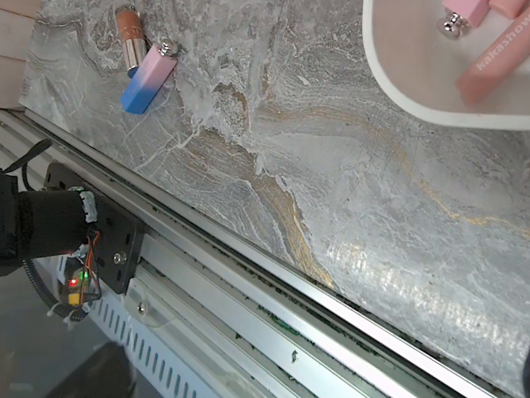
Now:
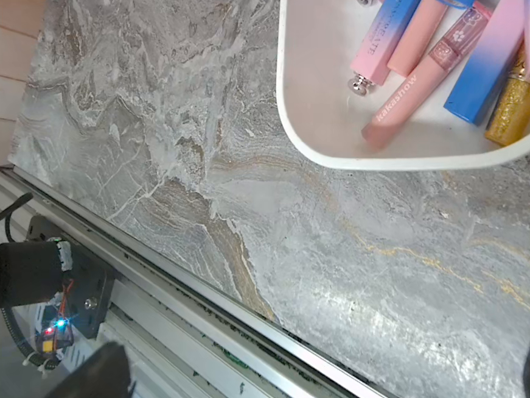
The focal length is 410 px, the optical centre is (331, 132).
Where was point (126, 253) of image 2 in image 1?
[154, 206]
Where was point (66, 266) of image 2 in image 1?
[91, 217]
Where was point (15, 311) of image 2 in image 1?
[37, 262]
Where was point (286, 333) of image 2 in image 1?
[343, 301]
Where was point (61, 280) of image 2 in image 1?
[85, 232]
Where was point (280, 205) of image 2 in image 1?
[342, 163]
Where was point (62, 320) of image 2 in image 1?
[88, 273]
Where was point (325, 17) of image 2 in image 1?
out of view
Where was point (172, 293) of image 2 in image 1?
[211, 252]
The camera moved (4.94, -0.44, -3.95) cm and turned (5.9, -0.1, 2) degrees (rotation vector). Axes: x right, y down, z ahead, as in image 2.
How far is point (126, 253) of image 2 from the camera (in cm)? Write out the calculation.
In image 1: (154, 206)
Lens distortion: small, but non-square pixels can throw off triangulation
Estimated depth ≈ 42.7 cm
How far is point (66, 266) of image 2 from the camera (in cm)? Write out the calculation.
In image 1: (91, 217)
Lens distortion: small, but non-square pixels can throw off triangulation
Estimated depth ≈ 45.1 cm
